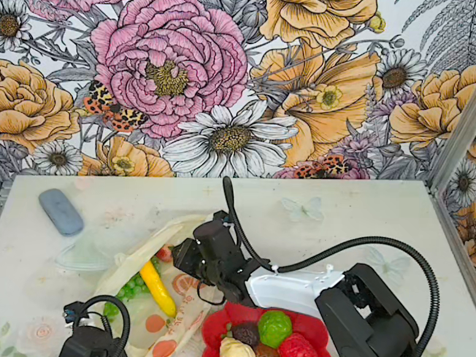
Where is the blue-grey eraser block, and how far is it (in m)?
(59, 211), 1.136 m
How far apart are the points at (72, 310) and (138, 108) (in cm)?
54.8
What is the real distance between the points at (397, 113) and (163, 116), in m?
0.564
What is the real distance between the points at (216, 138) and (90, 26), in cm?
39.7
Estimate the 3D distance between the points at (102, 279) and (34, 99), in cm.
48.7
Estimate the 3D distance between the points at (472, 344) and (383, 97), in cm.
57.3
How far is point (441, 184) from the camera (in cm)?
125.7
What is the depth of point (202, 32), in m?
0.967
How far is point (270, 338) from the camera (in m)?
0.910
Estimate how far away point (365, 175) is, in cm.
127.8
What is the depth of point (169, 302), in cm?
97.2
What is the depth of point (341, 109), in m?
1.108
